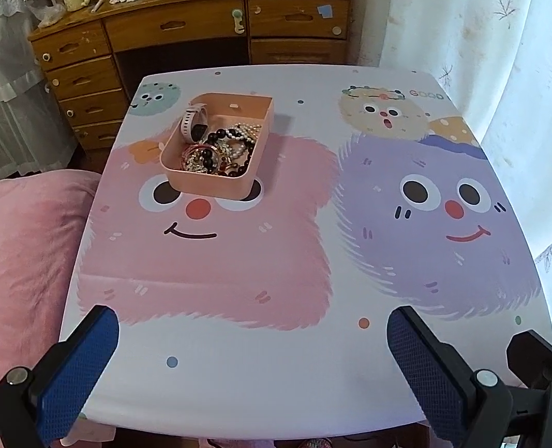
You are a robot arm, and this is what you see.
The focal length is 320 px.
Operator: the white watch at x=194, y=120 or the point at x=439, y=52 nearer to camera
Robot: Going with the white watch at x=194, y=120.
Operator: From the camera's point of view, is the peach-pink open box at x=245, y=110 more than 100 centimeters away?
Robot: no
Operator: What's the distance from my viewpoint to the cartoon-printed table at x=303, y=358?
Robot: It's 31.2 centimeters away.
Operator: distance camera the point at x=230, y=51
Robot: The depth is 97.8 centimeters.
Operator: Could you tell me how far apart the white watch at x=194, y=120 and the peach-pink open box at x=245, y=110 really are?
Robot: Looks like 9.4 centimeters.
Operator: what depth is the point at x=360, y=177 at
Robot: Around 44.5 centimeters.
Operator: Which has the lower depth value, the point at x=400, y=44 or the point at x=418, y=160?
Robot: Should be the point at x=418, y=160.
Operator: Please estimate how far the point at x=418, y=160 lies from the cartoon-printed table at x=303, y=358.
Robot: About 34.8 centimeters apart.
